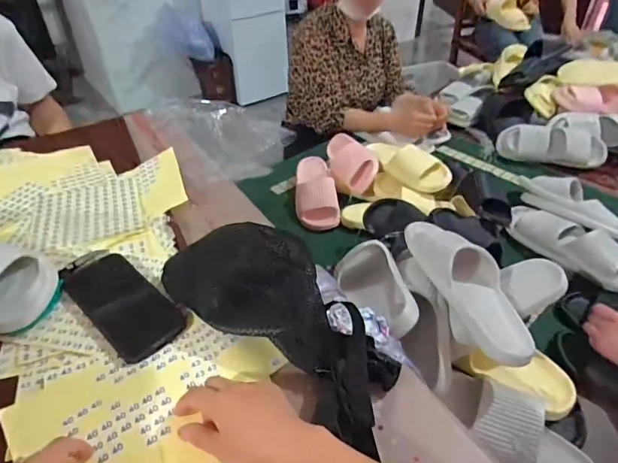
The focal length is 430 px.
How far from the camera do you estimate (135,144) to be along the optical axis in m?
0.868

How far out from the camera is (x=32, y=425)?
0.424 metres

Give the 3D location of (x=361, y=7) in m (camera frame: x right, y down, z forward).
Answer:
(0.177, -0.757, 1.453)

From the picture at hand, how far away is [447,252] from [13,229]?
65.5cm

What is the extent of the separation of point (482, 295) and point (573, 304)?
376mm

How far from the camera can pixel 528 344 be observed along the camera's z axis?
1.834 ft

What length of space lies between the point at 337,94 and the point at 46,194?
98.2 centimetres

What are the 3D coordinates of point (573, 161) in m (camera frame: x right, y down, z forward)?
(0.754, -0.201, 1.225)

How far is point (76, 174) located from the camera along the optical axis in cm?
79.1

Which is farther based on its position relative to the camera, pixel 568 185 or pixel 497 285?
pixel 568 185

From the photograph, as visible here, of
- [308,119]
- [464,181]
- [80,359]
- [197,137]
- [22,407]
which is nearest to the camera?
[22,407]

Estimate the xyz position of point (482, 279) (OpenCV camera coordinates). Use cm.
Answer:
(26.6, 7.4, 65.9)

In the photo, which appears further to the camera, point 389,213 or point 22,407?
point 389,213

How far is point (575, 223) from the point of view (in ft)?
3.180

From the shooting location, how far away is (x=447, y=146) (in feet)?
4.561

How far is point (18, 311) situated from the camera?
0.518 m

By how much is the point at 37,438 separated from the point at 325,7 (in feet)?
4.743

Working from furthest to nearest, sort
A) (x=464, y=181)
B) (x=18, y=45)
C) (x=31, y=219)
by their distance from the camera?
(x=18, y=45) → (x=464, y=181) → (x=31, y=219)

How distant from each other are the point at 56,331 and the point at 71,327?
0.056 feet

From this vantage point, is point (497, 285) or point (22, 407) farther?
point (497, 285)

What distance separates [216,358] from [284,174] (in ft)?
2.799

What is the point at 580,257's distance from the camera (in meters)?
0.904

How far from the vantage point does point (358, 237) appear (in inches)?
39.20
